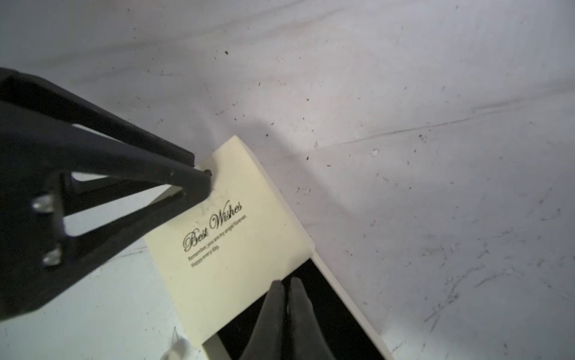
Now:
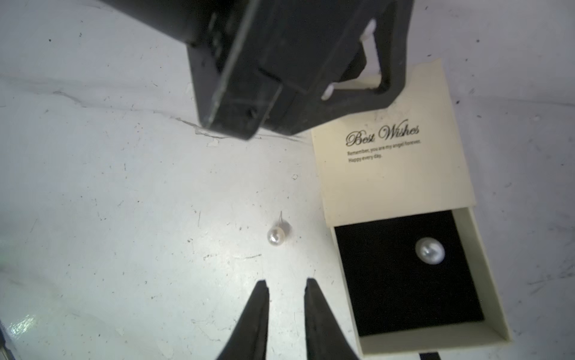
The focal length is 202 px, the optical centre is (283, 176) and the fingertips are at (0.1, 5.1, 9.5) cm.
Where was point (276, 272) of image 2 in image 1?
out of view
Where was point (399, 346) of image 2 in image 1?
out of view
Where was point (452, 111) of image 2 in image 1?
[261, 175]
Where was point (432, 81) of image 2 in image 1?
[236, 156]
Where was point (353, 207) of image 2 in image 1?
[210, 314]
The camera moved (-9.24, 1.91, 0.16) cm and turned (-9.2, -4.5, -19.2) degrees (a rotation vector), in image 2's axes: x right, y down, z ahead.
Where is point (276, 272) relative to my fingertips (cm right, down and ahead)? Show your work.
Same point in image 1: out of view, so can't triangulate
Estimated depth ~ 15.7 cm
Right of the camera ~ -0.6 cm
Down from the camera ~ 7.0 cm
From the fingertips = (right, down, depth) - fingertips = (-0.6, 7.0, 15.7) - (0.1, 5.1, 9.5) = (-0.7, 1.9, 6.2) cm
Between the fingers? no
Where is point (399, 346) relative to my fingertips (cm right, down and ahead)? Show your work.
Same point in image 1: out of view, so can't triangulate
Estimated depth ~ 11.2 cm
Right of the camera ~ 6.4 cm
Down from the camera ~ 8.8 cm
From the fingertips = (right, down, depth) - fingertips = (6.4, 8.8, 11.2) - (0.1, 5.1, 9.5) = (6.3, 3.7, 1.7) cm
Between the fingers? no
